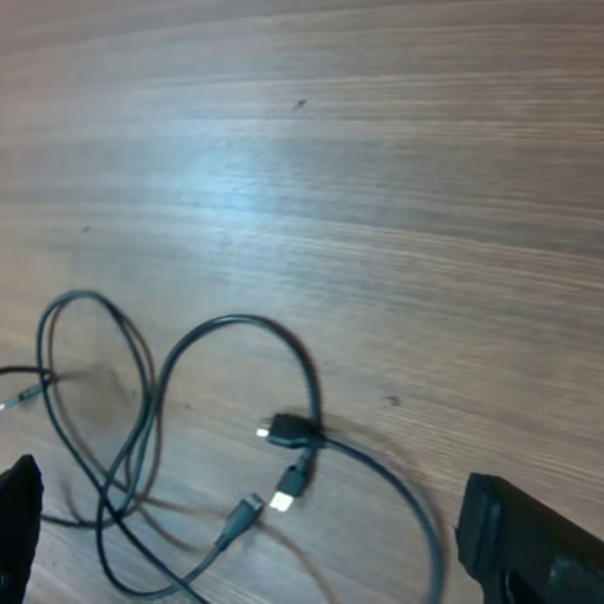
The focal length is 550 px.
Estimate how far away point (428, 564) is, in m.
0.338
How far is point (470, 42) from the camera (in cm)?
30.7
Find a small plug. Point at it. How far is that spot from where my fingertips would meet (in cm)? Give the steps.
Where the fingertips would meet: at (256, 500), depth ≈ 9.5 cm
Small plug: at (247, 512), depth ≈ 39.9 cm
Ahead = object depth - fingertip depth = 39.9 - 9.5 = 30.4 cm
Right of the fingertips ≈ -0.8 cm
Down from the fingertips ≈ 12.1 cm
Distance = √(ahead² + right² + down²) = √(30.4² + (-0.8)² + 12.1²) = 32.7 cm
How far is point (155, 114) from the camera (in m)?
0.428
